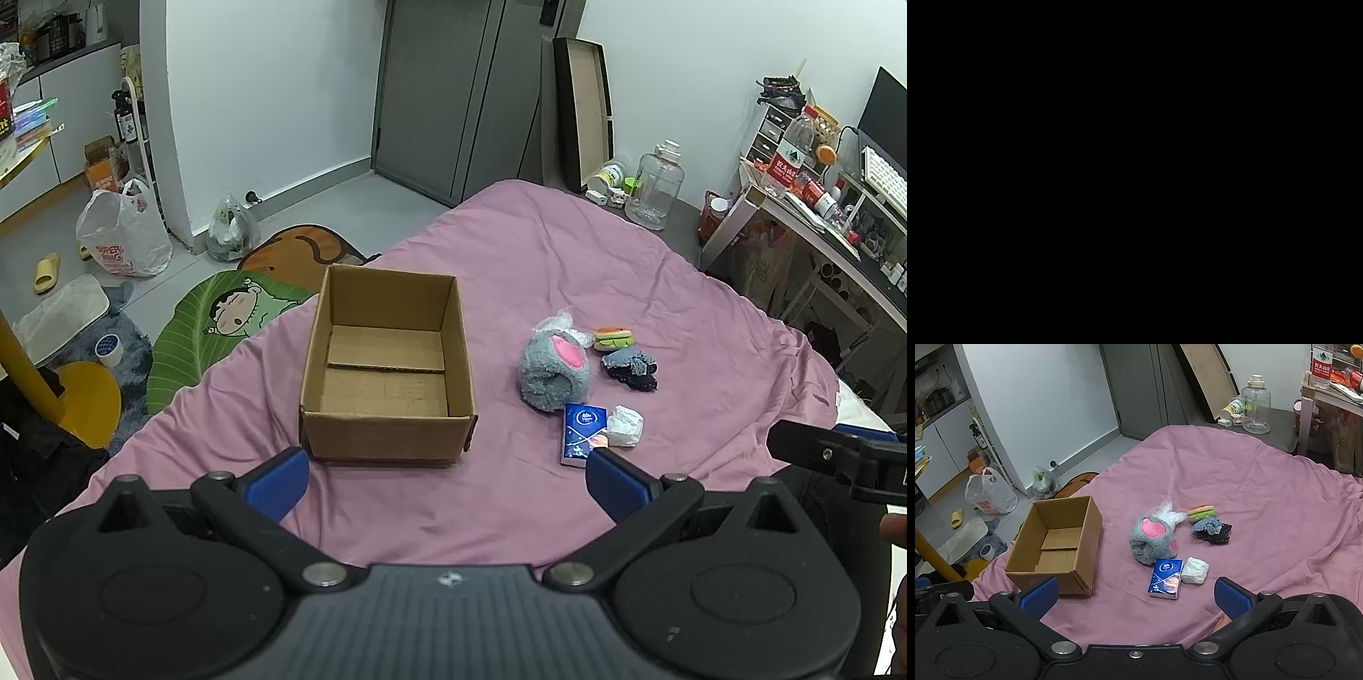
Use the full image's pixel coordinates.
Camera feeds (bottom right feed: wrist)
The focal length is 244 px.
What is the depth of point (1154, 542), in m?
0.422
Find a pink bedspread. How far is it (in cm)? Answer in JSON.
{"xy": [1275, 499], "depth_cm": 49.6}
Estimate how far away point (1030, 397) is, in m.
1.208
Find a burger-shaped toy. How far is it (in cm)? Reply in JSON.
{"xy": [1201, 511], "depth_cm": 48.0}
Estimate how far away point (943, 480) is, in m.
1.829
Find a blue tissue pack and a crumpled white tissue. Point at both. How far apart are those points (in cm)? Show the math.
Blue tissue pack: at (1166, 578), depth ≈ 40.6 cm
Crumpled white tissue: at (1195, 570), depth ≈ 39.6 cm
Difference across the image ≈ 5.0 cm
Depth difference = 40.6 − 39.6 = 1.0 cm
Straight-line distance = √(difference across the image² + depth difference²) = √(5.0² + 1.0²) = 5.1 cm
